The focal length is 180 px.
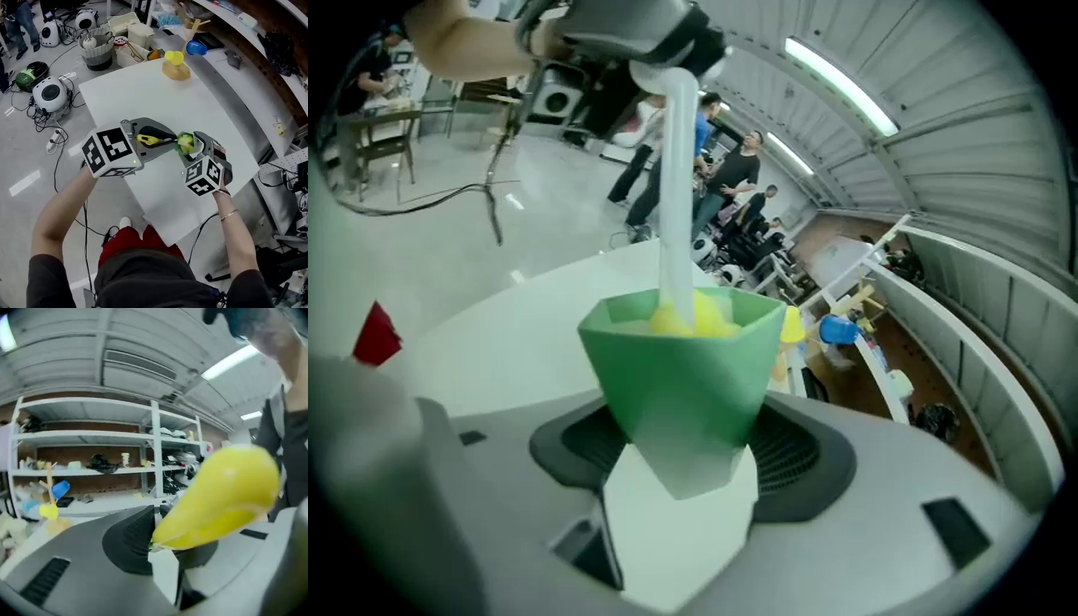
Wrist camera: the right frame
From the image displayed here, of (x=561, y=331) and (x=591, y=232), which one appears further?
(x=591, y=232)

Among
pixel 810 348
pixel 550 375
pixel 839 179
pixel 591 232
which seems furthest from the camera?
pixel 839 179

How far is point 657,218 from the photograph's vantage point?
9.202 feet

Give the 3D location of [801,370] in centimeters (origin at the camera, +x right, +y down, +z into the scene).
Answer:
(70.0, 43.8, 100.7)

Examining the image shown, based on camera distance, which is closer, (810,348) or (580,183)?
(810,348)

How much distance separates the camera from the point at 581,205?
1.826 m

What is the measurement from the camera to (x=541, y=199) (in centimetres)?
150.4

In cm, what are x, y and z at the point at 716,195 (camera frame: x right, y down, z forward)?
(34.4, -143.7, 226.4)

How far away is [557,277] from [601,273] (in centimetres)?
7.8

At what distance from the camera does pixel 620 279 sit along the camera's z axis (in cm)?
33.3

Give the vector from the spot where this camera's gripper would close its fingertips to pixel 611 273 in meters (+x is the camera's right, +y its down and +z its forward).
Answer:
(-0.144, -0.104, 0.217)

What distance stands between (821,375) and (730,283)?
57.83 inches

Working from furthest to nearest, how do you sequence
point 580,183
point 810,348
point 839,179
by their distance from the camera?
point 839,179, point 580,183, point 810,348

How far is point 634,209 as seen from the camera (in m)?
1.873

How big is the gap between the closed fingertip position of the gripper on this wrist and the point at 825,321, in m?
0.435

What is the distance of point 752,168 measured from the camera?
1.929 m

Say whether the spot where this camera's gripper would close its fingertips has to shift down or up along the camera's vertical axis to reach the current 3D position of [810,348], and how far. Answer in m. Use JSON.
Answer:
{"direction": "down", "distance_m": 0.313}

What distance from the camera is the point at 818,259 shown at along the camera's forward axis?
84.53 inches

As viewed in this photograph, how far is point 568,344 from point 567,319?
37mm

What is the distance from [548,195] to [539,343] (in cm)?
239.3

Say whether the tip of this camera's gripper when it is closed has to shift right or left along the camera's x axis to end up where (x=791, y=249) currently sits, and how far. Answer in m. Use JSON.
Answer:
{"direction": "right", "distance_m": 2.240}

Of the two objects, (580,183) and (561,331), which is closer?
(561,331)

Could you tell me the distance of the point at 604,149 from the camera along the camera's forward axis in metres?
3.197

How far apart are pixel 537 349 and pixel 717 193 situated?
263.2cm

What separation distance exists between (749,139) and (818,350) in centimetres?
242.2

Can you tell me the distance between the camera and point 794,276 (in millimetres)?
2669

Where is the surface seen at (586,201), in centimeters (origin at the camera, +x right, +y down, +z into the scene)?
(-130.7, -124.3, 192.4)
